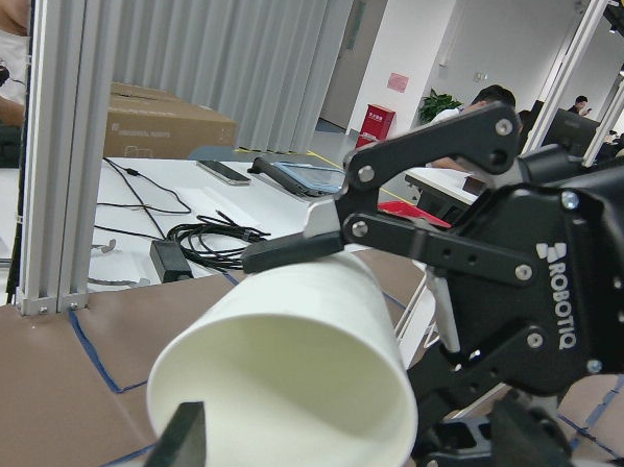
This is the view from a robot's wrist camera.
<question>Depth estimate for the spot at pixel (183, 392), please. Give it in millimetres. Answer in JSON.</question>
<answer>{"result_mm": 153}</answer>
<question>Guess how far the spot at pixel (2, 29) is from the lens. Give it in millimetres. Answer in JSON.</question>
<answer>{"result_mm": 1305}</answer>
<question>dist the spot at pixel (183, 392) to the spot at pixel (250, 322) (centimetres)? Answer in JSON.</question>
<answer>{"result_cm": 3.0}</answer>
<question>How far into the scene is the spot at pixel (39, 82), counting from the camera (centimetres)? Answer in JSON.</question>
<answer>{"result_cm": 42.1}</answer>
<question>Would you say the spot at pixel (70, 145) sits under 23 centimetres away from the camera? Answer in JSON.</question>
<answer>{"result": false}</answer>
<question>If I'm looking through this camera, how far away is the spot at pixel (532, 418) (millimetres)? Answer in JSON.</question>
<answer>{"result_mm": 132}</answer>
